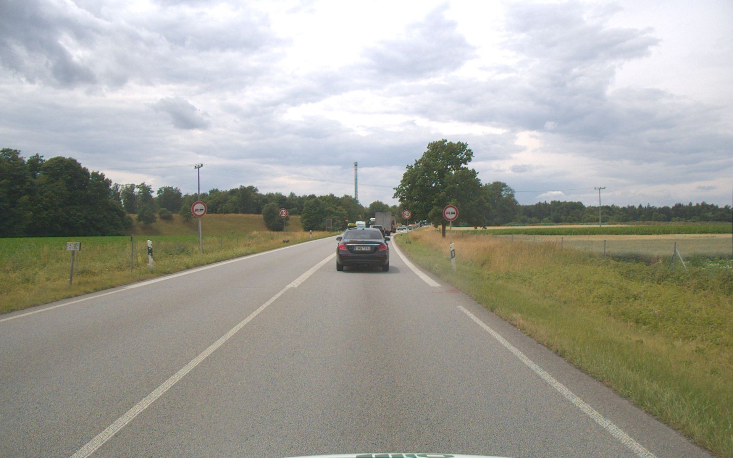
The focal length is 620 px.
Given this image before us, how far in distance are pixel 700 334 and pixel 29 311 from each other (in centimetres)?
1114

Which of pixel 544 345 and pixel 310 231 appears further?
pixel 310 231

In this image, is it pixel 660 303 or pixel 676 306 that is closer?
pixel 676 306

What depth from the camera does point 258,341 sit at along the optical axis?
812 centimetres

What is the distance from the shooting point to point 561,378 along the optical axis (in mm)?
6324

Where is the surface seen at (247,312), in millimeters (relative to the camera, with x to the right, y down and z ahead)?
(-2195, 1455, 10835)

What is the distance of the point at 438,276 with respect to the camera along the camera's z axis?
741 inches

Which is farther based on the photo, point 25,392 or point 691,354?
point 691,354

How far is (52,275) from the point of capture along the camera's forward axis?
74.4ft

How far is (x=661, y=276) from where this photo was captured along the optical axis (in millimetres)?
19207

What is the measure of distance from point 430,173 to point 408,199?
542 cm

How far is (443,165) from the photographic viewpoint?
74064 millimetres

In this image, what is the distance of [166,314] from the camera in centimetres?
1047

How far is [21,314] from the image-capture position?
34.2ft

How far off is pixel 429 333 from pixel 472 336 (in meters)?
0.61

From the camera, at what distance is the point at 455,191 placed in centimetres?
7219

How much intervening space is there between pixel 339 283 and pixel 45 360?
9882 mm

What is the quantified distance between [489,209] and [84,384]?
7122 cm

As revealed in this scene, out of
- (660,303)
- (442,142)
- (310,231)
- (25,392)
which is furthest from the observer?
(442,142)

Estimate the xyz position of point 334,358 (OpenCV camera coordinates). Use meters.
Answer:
(-0.43, 1.43, 6.94)

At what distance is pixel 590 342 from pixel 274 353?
3.88 m

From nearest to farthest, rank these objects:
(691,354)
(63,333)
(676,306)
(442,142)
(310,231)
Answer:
(691,354) < (63,333) < (676,306) < (310,231) < (442,142)

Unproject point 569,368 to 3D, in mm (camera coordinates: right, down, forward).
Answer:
(2130, 1473, 6662)
